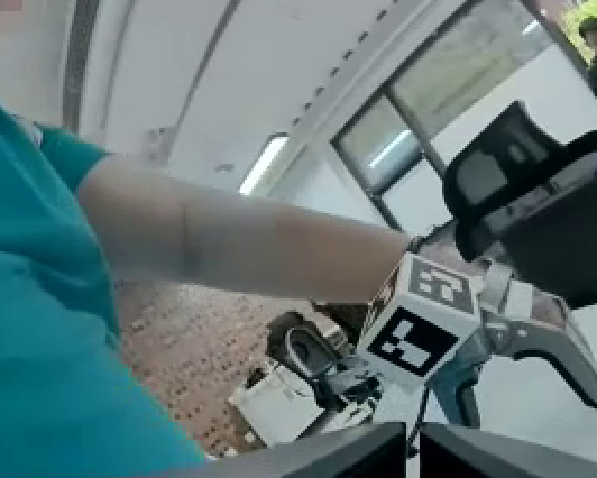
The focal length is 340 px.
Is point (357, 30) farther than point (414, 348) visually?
Yes

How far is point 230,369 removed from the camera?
9.667ft

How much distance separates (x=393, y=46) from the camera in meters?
2.937

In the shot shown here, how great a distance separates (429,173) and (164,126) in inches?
97.40

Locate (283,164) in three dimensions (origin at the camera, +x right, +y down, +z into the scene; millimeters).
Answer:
(-197, -912, 4325)

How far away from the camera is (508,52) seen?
251.0cm

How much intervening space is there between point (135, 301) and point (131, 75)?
6.416 feet

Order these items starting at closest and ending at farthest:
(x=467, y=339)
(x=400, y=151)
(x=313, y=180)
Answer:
(x=467, y=339)
(x=400, y=151)
(x=313, y=180)

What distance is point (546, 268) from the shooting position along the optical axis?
0.574 meters

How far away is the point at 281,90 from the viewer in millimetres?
3251

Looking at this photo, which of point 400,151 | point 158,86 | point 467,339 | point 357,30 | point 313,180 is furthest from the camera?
point 313,180

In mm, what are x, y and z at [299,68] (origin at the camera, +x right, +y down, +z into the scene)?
(-55, -1559, 3067)

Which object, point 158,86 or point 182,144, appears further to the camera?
point 182,144

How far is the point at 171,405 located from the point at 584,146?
301.2 centimetres

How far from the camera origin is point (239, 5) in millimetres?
1813

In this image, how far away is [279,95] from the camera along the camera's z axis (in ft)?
10.851

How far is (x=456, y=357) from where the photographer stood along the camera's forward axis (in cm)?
23.9

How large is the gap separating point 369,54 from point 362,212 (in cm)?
168.8

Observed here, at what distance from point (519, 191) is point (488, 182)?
81 mm

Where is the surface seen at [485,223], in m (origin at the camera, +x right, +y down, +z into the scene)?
(0.429, -0.044, 0.707)

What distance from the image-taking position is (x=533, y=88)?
2435 mm

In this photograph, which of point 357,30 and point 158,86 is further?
point 357,30

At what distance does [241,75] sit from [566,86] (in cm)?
276.6
